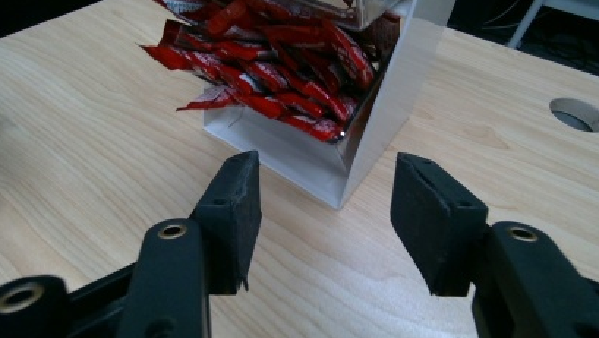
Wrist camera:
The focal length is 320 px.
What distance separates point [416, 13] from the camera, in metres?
0.149

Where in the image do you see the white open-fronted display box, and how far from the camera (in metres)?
[372, 129], 0.190 meters

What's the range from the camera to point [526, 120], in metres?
0.293

